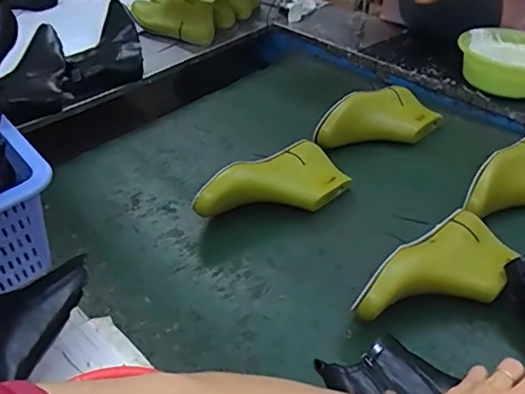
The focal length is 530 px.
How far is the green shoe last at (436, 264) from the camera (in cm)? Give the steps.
Edges: (357, 317), (493, 233)
Physical span ~ 18.7 cm
Span in pixels = sqrt((493 - 357)**2 + (317 - 233)**2) = 160 px
Depth = focal length * physical span / span in pixels = 530 * 18.7 / 160 = 61.9 cm
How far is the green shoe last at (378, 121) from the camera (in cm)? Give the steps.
Edges: (317, 125), (442, 117)
Physical span ~ 21.4 cm
Span in pixels = sqrt((442 - 317)**2 + (125 - 117)**2) = 125 px
Depth = focal length * physical span / span in pixels = 530 * 21.4 / 125 = 90.7 cm
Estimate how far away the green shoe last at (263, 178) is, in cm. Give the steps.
Edges: (195, 212), (336, 166)
Physical span ~ 21.3 cm
Span in pixels = sqrt((336 - 195)**2 + (212 - 166)**2) = 148 px
Depth = focal length * physical span / span in pixels = 530 * 21.3 / 148 = 76.3 cm
